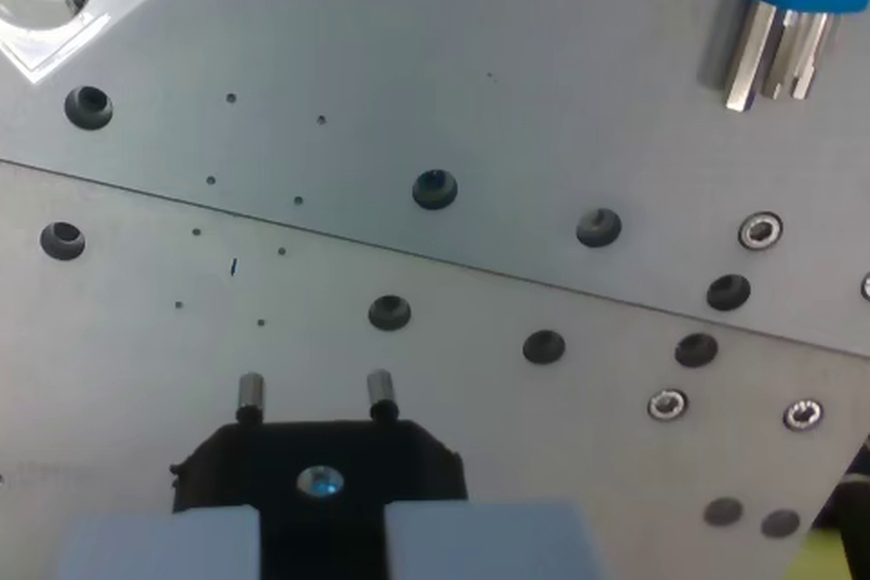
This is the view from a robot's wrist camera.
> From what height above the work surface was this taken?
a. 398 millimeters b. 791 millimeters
a.
